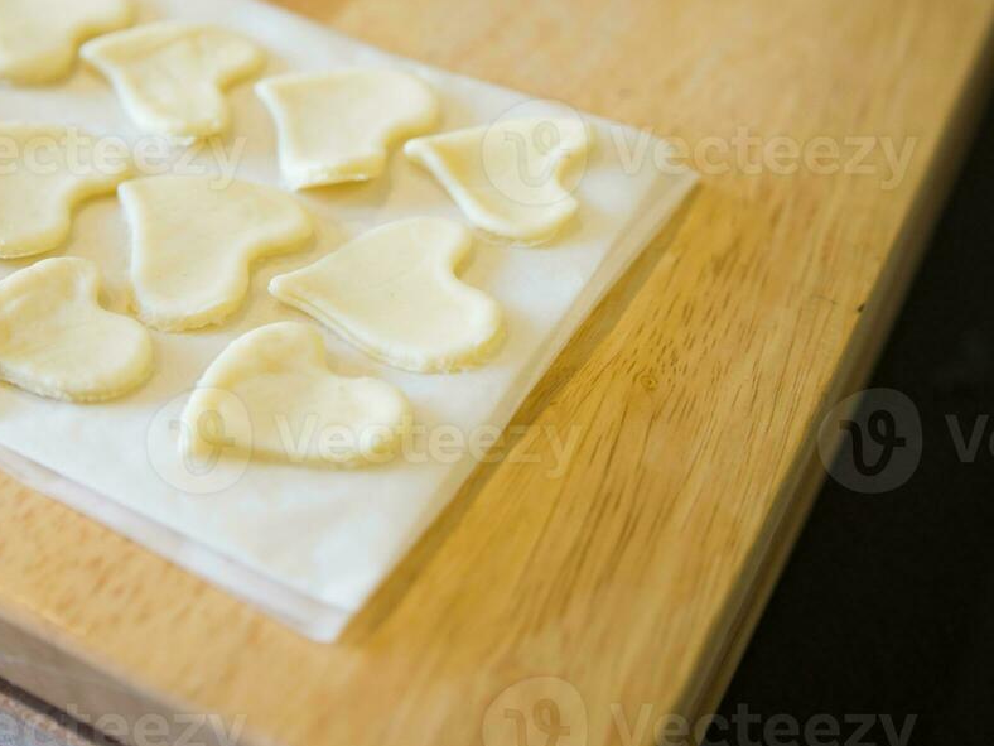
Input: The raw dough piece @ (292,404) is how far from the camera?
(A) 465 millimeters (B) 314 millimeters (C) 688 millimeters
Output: A
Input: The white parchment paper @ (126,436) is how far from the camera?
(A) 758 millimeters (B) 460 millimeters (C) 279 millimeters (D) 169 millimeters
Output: B
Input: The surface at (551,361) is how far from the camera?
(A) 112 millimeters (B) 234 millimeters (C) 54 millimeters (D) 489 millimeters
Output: D
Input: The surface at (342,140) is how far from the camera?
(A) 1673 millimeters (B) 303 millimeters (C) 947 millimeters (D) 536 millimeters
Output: D
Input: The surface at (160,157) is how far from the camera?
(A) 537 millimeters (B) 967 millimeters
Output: A
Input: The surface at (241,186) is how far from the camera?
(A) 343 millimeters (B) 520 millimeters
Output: B
